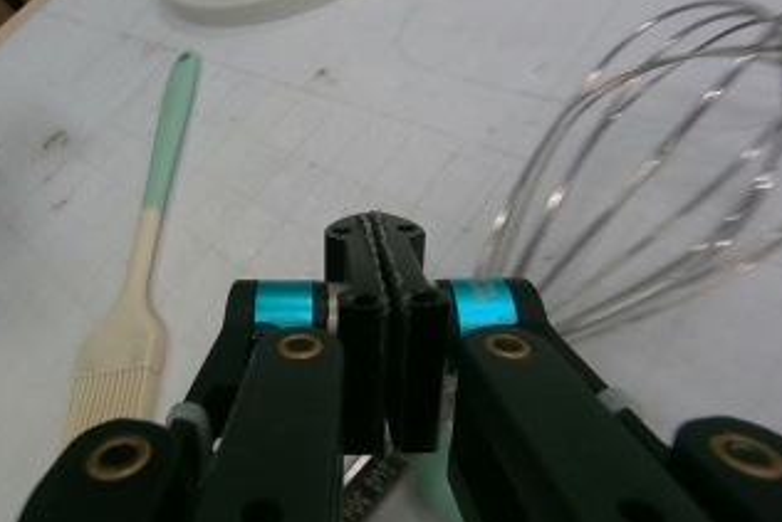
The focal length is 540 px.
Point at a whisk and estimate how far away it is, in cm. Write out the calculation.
Location: (684, 154)
Edge pixels: (571, 97), (780, 244)
Span in the image = sqrt((780 - 571)**2 + (244 - 97)**2) = 256 px
True span ~ 6.8 cm
Distance = focal length * true span / span in the image = 540 * 6.8 / 256 = 14.3 cm
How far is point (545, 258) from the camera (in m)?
0.146
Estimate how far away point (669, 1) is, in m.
0.178
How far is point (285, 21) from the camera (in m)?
0.266
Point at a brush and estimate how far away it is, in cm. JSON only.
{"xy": [120, 364], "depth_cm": 17.3}
